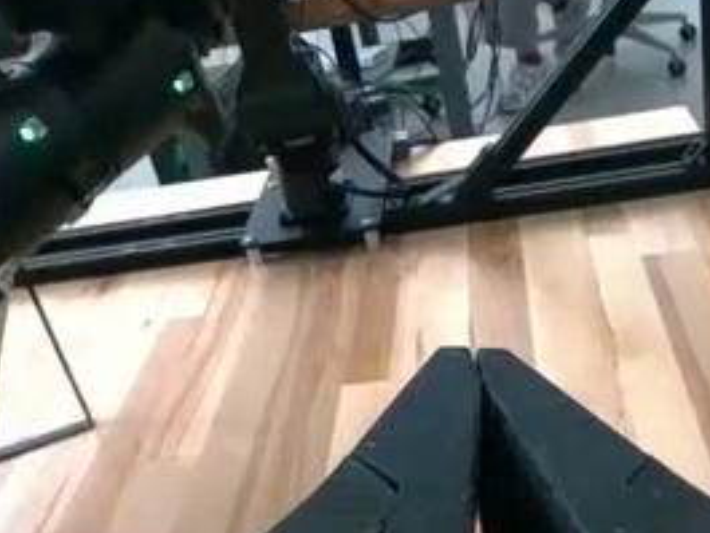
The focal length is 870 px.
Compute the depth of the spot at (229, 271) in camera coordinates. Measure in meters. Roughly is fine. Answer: About 0.82 m.
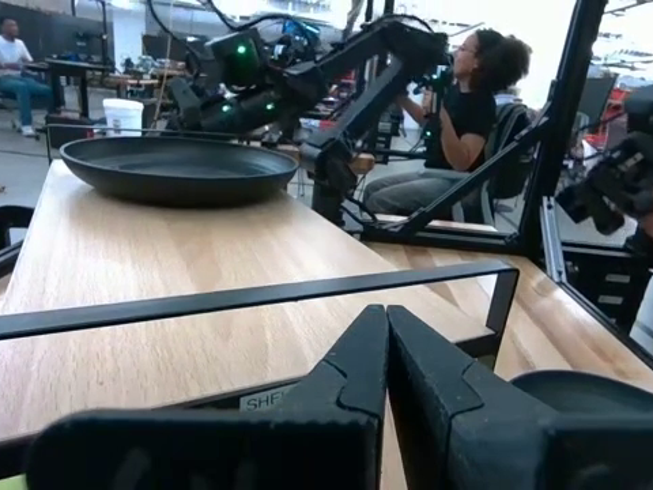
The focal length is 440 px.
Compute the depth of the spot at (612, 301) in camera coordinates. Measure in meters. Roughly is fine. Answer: About 0.83 m.
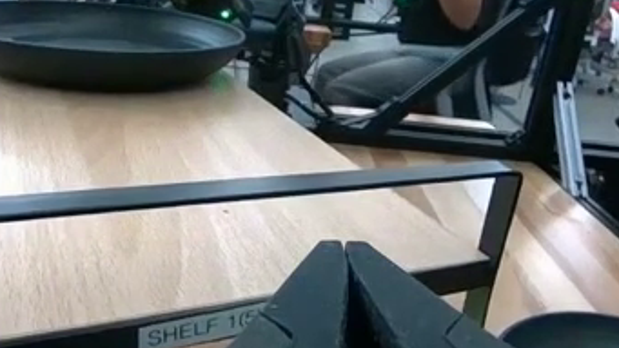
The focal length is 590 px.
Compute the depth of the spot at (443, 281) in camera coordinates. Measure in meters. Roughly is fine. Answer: About 0.20 m.
